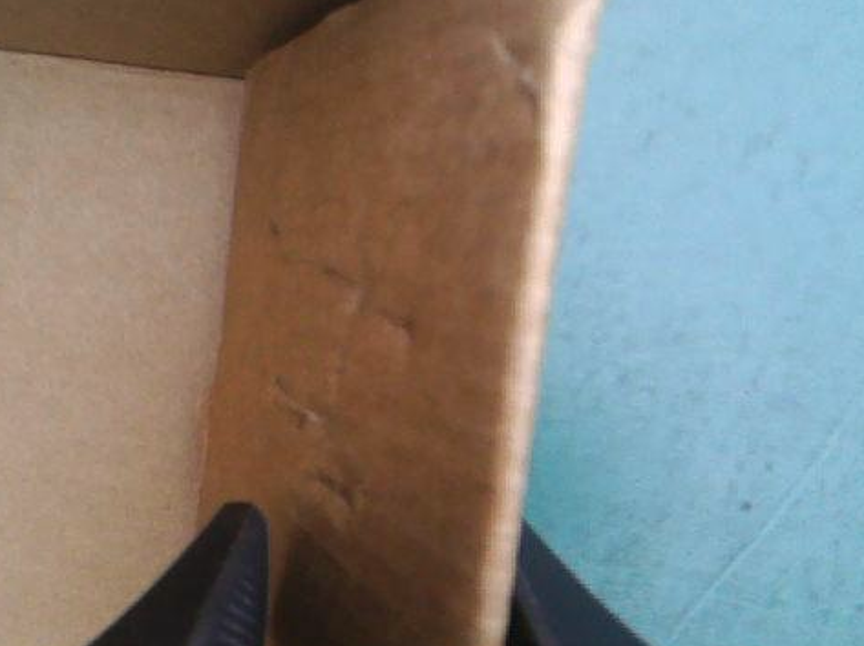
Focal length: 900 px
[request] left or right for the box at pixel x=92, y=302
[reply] Left.
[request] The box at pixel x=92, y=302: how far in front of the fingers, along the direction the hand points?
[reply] About 7.8cm.
